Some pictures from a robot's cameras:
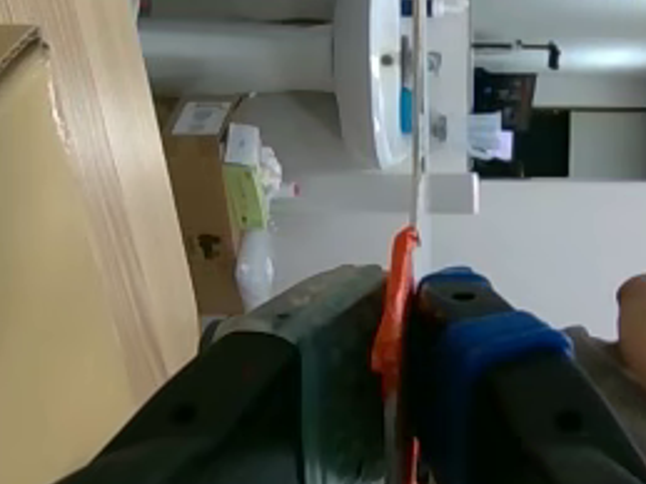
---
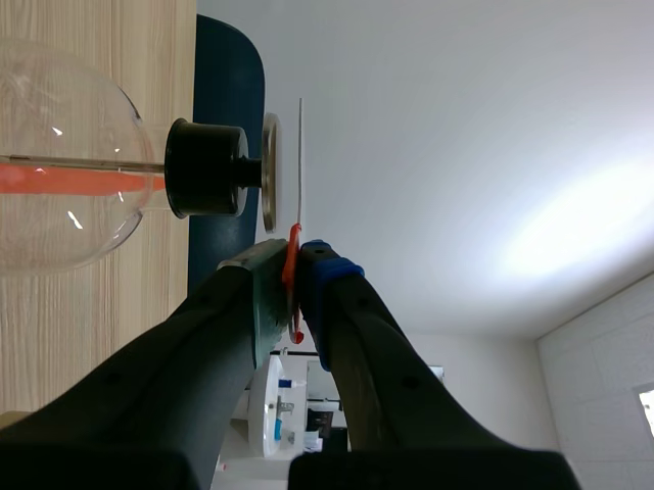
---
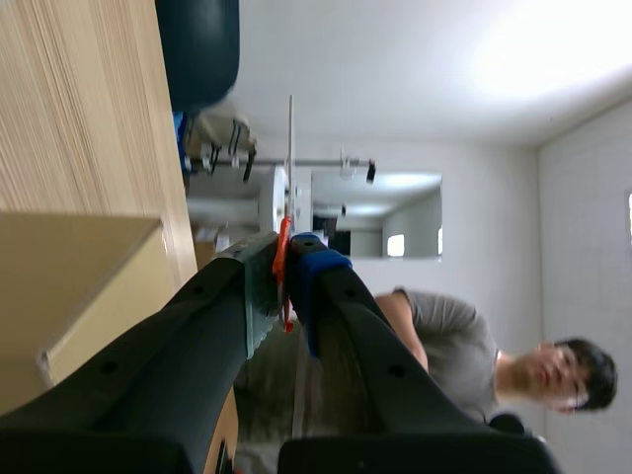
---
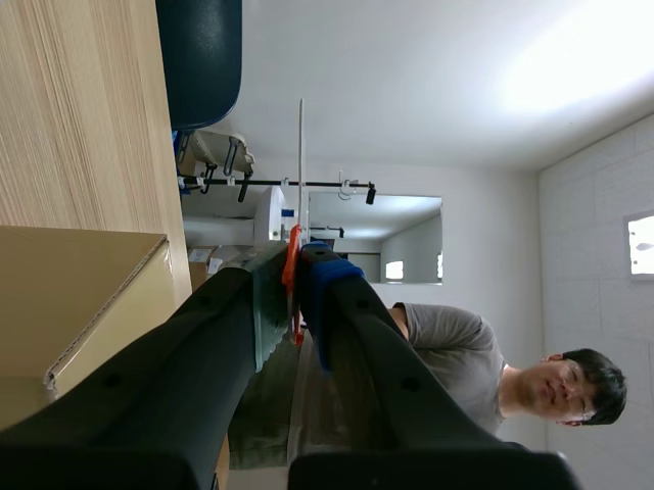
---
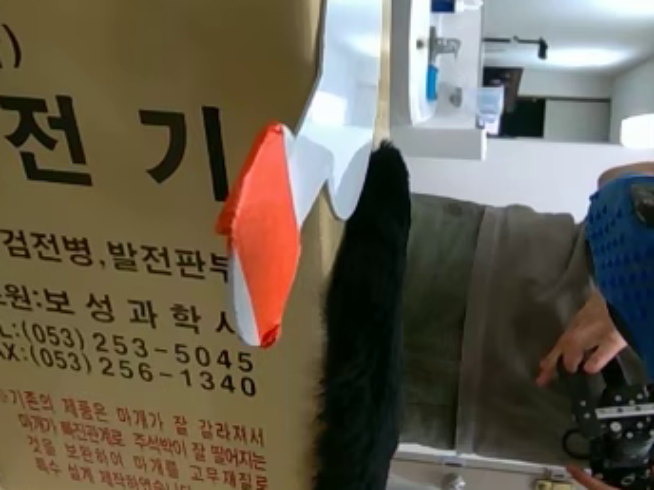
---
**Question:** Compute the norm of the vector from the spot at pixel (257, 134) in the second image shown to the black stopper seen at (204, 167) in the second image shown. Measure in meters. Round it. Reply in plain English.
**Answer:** The spot at pixel (257, 134) in the second image shown and the black stopper seen at (204, 167) in the second image shown sit about 0.5 meters from each other.

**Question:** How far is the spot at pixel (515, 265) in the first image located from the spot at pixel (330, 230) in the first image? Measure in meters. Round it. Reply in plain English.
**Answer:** The spot at pixel (515, 265) in the first image and the spot at pixel (330, 230) in the first image are 0.5 meters apart.

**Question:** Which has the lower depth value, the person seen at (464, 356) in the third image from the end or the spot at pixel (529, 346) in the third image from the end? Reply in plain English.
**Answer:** Checking the person seen at (464, 356) in the third image from the end against the spot at pixel (529, 346) in the third image from the end, the one with less depth is the person seen at (464, 356) in the third image from the end.

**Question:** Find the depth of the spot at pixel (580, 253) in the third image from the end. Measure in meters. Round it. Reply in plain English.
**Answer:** The depth of the spot at pixel (580, 253) in the third image from the end is 2.1 meters.

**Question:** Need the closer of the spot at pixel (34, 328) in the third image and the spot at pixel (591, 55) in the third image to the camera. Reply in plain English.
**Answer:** Weighing the spot at pixel (34, 328) in the third image against the spot at pixel (591, 55) in the third image for camera distance, the nearer is the spot at pixel (34, 328) in the third image.

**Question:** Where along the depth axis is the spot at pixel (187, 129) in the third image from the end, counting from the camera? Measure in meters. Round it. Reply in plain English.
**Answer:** The depth at the spot at pixel (187, 129) in the third image from the end is 1.9 meters.

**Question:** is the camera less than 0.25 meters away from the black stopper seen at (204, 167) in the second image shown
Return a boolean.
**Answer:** True

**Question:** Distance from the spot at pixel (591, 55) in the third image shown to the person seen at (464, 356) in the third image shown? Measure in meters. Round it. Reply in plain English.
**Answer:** The distance from the person seen at (464, 356) in the third image shown to the spot at pixel (591, 55) in the third image shown is 1.3 meters.

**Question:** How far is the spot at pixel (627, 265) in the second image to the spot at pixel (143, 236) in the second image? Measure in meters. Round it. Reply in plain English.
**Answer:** The spot at pixel (627, 265) in the second image and the spot at pixel (143, 236) in the second image are 2.0 meters apart.

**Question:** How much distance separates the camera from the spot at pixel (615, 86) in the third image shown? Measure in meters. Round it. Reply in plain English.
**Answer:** By my estimate, the spot at pixel (615, 86) in the third image shown is 1.7 meters from the camera.

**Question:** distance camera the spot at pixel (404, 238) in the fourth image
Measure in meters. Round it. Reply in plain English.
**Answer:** By my estimate, the spot at pixel (404, 238) in the fourth image is 2.9 meters from the camera.

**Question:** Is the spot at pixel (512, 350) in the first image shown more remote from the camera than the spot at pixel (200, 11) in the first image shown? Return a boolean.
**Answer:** False

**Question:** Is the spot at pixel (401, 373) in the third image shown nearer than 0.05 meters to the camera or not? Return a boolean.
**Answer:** False

